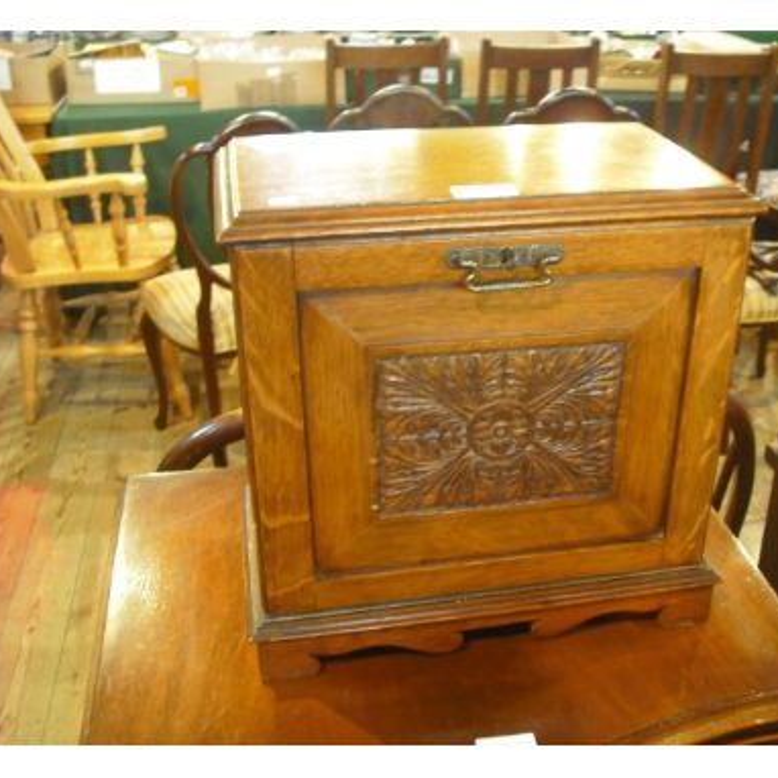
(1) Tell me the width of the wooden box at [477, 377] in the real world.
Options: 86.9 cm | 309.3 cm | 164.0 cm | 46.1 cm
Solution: 46.1 cm
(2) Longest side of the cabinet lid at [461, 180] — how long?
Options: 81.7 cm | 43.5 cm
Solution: 43.5 cm
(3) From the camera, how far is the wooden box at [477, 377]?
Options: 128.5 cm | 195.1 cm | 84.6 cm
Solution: 128.5 cm
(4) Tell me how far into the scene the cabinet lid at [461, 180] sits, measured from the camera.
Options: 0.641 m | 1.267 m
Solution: 1.267 m
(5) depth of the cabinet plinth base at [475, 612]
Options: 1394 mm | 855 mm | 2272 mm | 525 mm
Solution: 1394 mm
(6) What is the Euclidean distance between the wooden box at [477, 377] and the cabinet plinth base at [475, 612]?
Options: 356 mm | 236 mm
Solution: 236 mm
